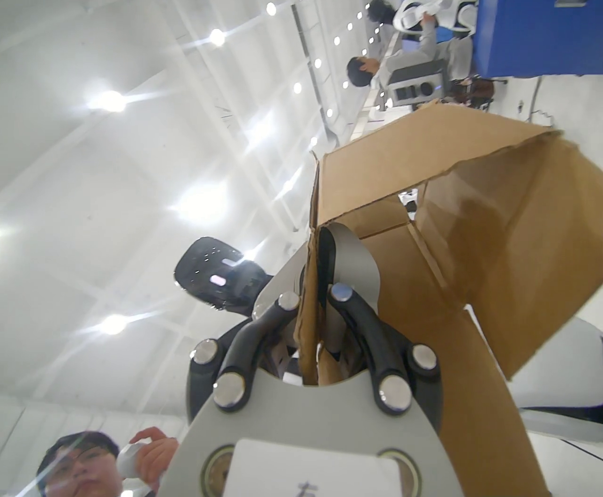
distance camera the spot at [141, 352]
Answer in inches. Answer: 121.5 in
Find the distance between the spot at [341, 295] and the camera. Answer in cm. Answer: 8.8 cm
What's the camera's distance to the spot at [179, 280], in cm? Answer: 52.1 cm
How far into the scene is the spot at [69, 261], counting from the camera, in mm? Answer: 2410 mm
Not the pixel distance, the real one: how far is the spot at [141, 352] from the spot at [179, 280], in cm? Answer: 370.3 cm
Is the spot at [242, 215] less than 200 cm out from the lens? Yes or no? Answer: no
